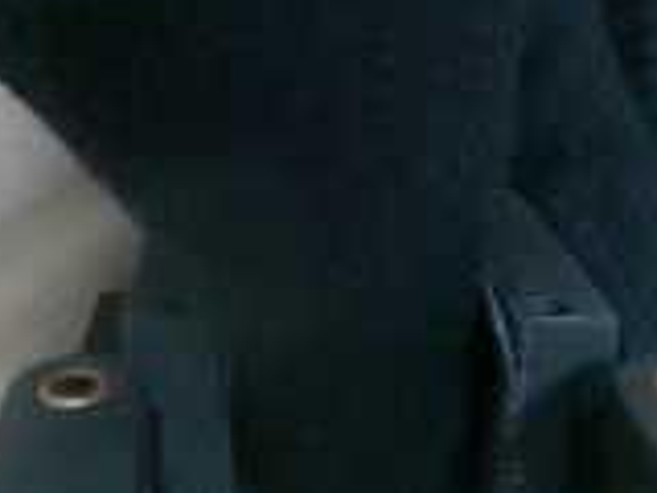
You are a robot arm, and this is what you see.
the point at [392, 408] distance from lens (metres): 0.078
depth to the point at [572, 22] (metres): 0.089
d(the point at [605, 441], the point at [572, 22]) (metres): 0.041
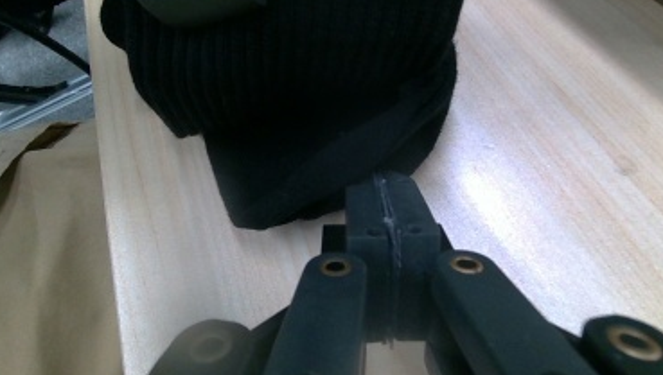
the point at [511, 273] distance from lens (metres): 0.101
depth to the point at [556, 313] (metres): 0.095
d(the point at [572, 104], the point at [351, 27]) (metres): 0.079
